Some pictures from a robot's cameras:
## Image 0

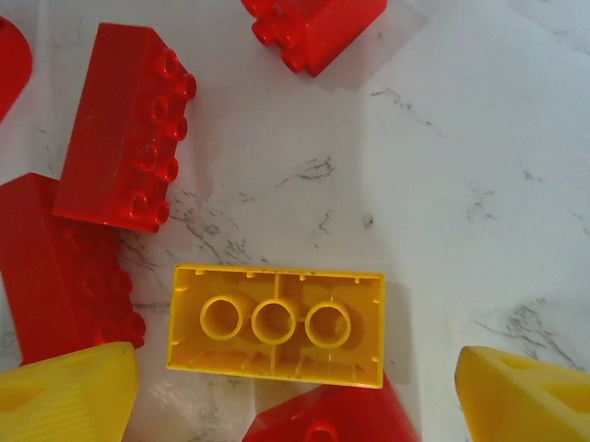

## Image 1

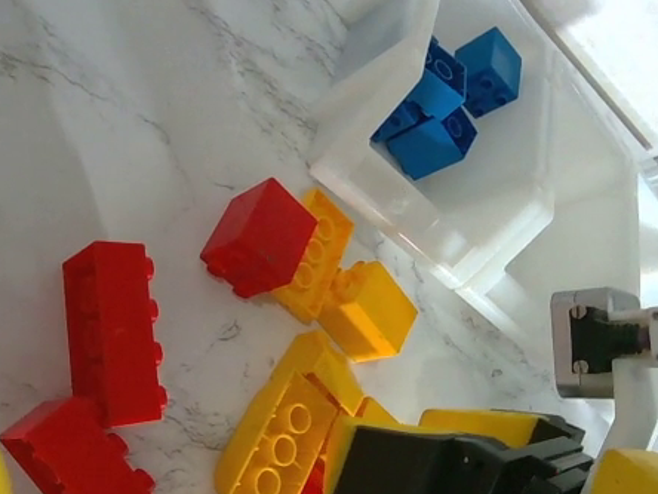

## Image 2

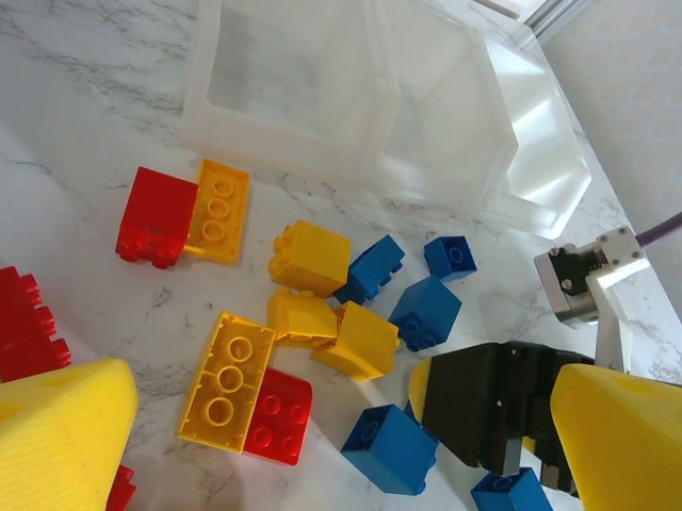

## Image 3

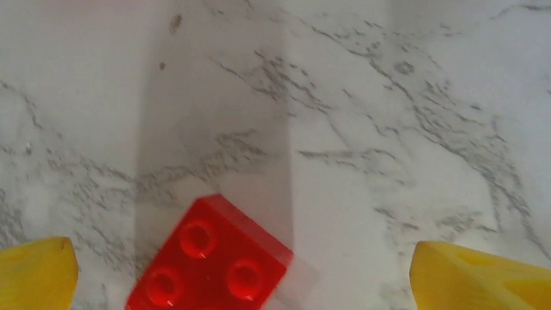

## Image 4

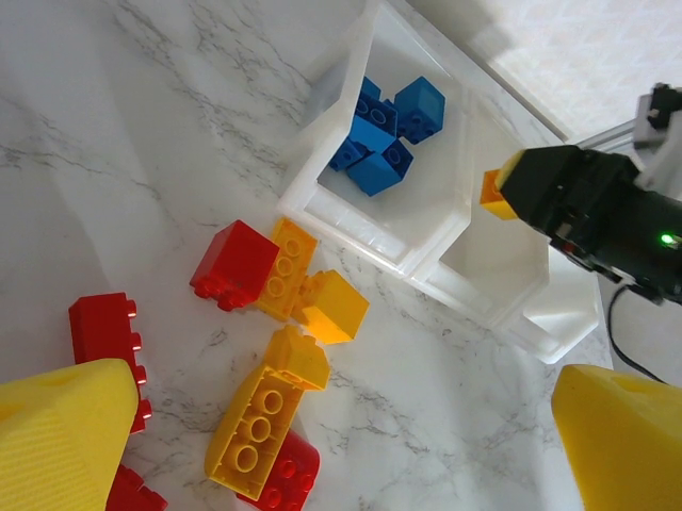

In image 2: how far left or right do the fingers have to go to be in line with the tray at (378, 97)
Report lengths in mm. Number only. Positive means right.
21

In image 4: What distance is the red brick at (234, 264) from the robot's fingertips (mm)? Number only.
153

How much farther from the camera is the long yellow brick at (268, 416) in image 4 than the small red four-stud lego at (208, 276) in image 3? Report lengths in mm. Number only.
139

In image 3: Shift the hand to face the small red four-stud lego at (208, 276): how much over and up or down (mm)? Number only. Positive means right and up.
(-9, -9)

